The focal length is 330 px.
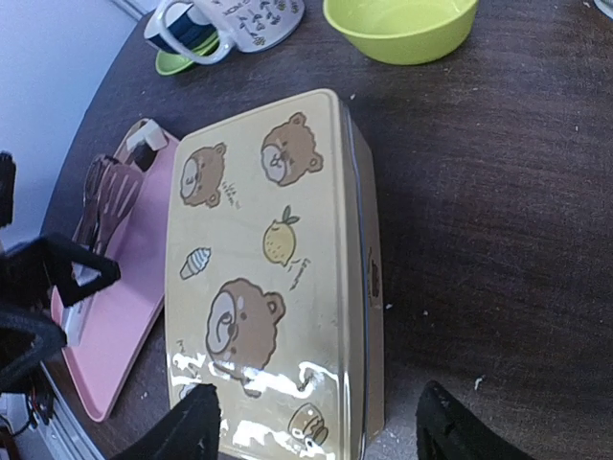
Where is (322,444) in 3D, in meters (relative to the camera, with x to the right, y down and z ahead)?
(0.005, 0.089, 0.113)

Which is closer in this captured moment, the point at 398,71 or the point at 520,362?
the point at 520,362

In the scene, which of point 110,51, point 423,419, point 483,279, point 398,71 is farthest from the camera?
point 110,51

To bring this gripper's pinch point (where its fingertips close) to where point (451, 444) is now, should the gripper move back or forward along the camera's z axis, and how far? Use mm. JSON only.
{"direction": "back", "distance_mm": 28}

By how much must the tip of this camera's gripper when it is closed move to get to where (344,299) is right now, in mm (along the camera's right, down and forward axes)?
(12, -26, 38)

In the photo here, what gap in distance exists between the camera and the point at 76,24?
47.7 cm

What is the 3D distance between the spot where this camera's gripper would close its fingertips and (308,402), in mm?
35

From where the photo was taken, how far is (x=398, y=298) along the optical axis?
17.5cm

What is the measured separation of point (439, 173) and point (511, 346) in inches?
4.23

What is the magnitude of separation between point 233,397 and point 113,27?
80.7cm

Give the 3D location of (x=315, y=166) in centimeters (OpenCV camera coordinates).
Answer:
(0.2, -2.9, 15.0)

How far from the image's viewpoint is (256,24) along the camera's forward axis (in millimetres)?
255

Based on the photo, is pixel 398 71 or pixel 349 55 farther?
pixel 349 55

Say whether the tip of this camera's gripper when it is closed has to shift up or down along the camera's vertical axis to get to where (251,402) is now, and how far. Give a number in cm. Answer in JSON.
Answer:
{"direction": "down", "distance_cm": 2.6}

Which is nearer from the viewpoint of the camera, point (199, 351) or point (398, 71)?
point (199, 351)

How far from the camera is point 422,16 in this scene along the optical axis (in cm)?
20.8

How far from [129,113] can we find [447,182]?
1.413 ft

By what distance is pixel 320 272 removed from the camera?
13.7cm

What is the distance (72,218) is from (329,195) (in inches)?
18.05

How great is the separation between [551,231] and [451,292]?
2.64 inches

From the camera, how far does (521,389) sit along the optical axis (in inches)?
5.11

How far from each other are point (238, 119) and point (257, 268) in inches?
3.52

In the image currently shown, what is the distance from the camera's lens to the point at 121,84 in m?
0.461

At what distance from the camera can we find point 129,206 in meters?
0.315

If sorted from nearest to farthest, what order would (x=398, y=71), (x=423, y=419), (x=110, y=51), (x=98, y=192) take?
(x=423, y=419) → (x=398, y=71) → (x=98, y=192) → (x=110, y=51)

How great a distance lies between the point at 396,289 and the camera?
0.177 m

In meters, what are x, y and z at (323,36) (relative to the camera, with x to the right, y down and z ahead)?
(0.011, -0.175, 0.262)
